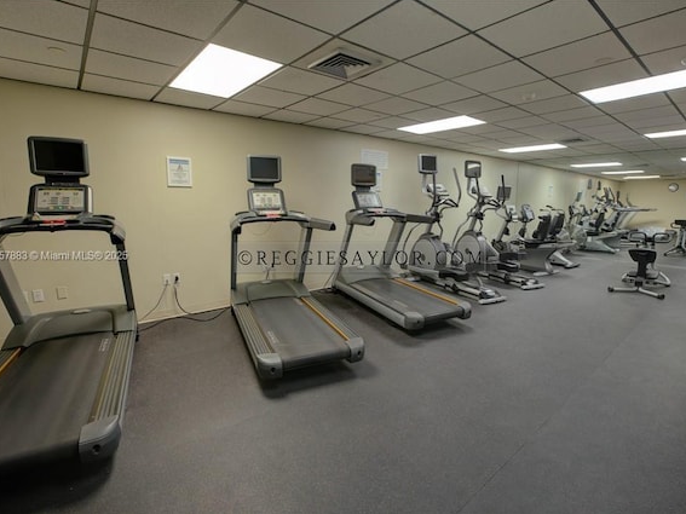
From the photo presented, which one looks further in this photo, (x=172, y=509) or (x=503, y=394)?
(x=503, y=394)

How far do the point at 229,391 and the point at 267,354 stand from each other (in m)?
0.39

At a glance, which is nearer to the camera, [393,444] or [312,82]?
[393,444]

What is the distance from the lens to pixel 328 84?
3.22 meters

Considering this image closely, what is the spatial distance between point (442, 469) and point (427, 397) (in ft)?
2.33

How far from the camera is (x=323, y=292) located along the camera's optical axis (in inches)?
212

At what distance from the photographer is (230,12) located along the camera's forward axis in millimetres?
2030

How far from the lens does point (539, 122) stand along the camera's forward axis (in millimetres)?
4605

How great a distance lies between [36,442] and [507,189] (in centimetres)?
675

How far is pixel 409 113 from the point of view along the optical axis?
422cm

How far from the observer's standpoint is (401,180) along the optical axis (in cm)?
630

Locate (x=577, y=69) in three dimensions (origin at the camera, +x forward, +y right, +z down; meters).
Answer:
(2.73, 1.93, -1.54)

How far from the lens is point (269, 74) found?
9.87 feet

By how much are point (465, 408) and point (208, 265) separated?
135 inches

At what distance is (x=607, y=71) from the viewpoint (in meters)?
2.76

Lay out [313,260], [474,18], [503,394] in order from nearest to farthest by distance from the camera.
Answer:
[474,18] < [503,394] < [313,260]

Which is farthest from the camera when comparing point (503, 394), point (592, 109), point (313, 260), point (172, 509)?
point (313, 260)

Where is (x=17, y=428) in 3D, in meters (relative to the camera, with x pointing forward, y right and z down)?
(1.93, -1.74, 0.92)

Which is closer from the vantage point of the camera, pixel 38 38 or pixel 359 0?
pixel 359 0

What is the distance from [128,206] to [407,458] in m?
3.71

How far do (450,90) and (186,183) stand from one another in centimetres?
312

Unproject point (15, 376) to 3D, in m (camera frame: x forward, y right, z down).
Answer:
(2.43, -2.20, 0.81)

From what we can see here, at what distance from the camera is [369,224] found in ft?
14.1
